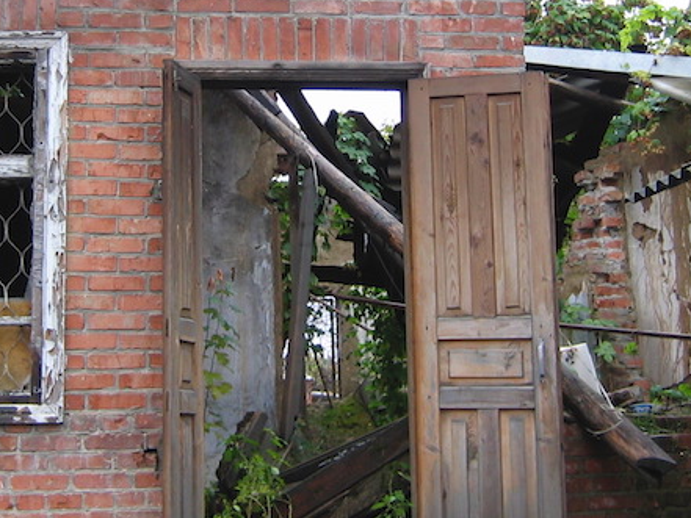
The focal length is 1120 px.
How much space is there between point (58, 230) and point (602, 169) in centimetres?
454

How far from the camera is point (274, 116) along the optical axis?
632cm

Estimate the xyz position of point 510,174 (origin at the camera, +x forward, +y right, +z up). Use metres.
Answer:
(4.61, 0.66, 0.34)

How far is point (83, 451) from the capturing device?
14.4 ft

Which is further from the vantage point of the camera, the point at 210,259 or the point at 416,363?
the point at 210,259

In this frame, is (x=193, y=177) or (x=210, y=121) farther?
(x=210, y=121)

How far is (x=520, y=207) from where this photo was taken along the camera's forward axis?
15.1 feet

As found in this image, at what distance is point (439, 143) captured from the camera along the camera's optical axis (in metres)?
4.66

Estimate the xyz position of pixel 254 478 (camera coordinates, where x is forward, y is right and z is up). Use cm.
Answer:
(514, -42, -101)

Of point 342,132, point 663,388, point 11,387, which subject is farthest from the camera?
point 342,132

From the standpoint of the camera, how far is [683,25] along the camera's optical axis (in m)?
7.71

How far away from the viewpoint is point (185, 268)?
4467 millimetres

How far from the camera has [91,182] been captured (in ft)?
14.9

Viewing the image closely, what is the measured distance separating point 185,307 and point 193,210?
42 cm

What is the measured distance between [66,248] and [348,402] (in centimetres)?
407

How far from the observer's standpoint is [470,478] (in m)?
4.50

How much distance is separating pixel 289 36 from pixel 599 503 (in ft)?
7.92

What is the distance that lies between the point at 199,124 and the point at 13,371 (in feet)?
4.18

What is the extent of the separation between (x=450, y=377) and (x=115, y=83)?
6.02 ft

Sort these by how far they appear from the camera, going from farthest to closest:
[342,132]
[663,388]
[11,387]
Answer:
[342,132], [663,388], [11,387]

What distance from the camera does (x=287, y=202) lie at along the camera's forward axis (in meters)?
6.87

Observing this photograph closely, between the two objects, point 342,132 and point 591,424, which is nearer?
point 591,424

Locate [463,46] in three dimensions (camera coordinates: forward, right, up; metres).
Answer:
(4.88, 0.50, 0.91)
